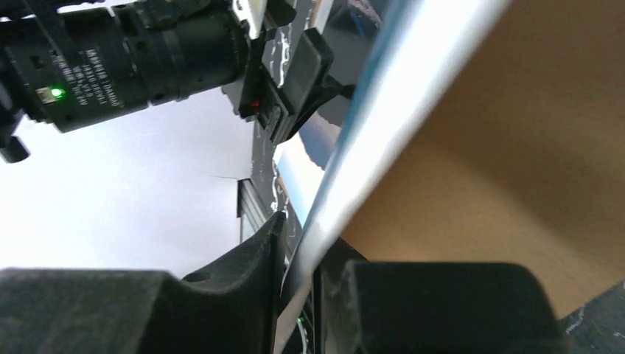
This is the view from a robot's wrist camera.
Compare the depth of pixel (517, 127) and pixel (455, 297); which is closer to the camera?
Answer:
pixel (455, 297)
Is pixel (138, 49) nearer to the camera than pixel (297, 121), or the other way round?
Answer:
pixel (138, 49)
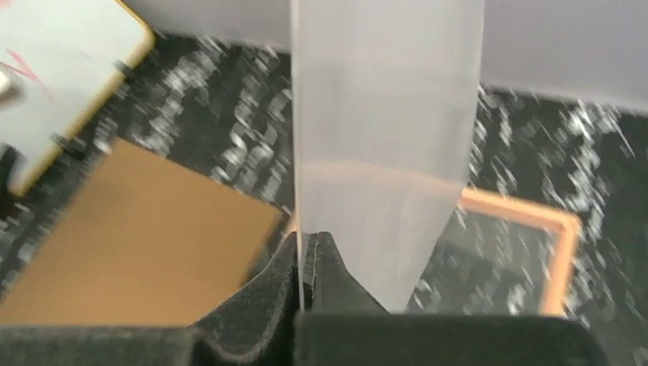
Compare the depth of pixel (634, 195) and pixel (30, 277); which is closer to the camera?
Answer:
pixel (634, 195)
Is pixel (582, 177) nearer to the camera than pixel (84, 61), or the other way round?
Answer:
pixel (582, 177)
